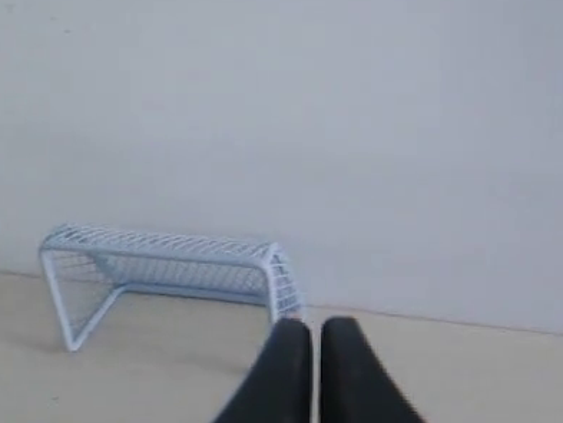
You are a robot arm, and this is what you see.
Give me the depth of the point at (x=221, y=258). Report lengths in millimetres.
552 millimetres.
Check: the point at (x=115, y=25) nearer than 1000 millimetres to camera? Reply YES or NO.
YES.
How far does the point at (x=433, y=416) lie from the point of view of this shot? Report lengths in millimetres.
565 millimetres.
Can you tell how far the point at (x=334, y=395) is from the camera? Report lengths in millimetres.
93 millimetres.
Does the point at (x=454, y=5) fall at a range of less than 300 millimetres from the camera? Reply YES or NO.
NO.
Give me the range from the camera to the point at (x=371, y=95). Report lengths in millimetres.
536 millimetres.
